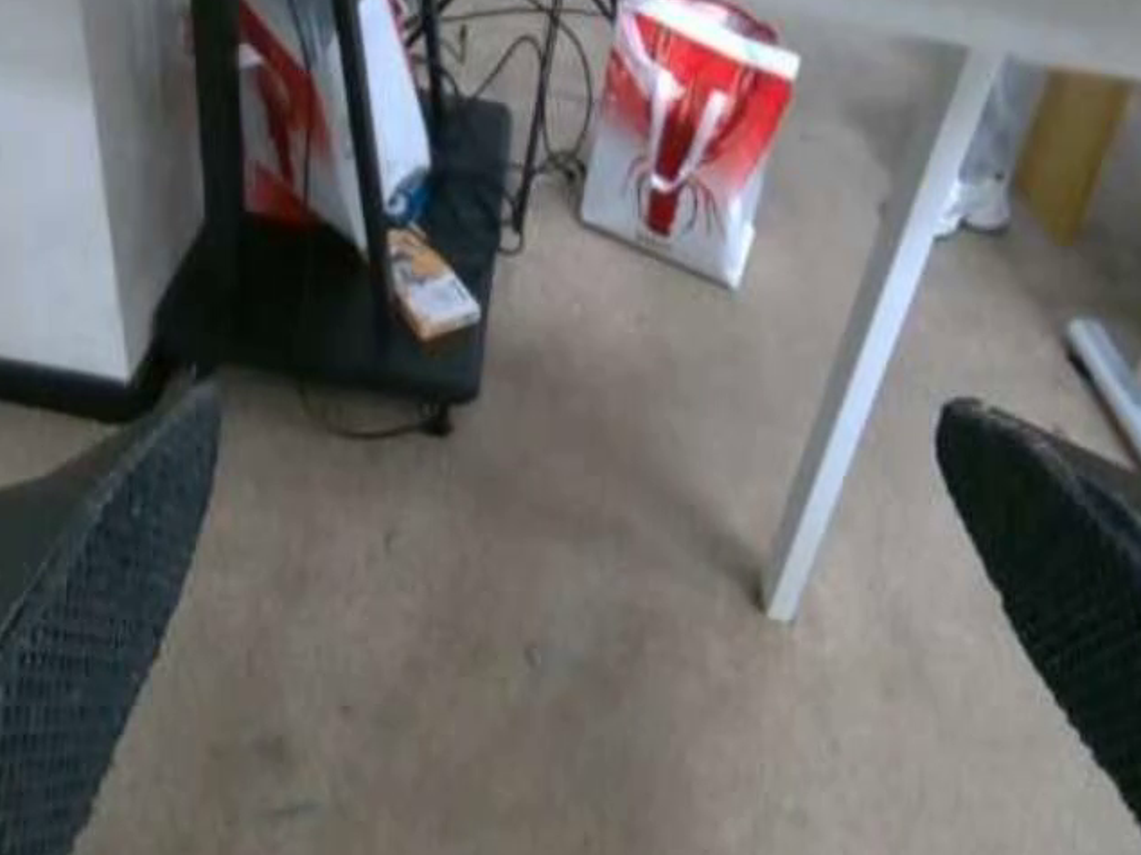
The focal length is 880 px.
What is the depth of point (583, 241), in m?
1.49
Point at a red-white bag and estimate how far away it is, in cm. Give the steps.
Location: (698, 76)
Endpoints: (600, 109), (767, 154)
Size in the image = √((767 − 600)² + (154 − 109)²) = 173 px
True size ≈ 27.0 cm
Distance = focal length × true size ÷ size in the image = 880 × 27.0 ÷ 173 = 137.3 cm
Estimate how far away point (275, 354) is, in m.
1.08
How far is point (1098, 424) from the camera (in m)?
1.35
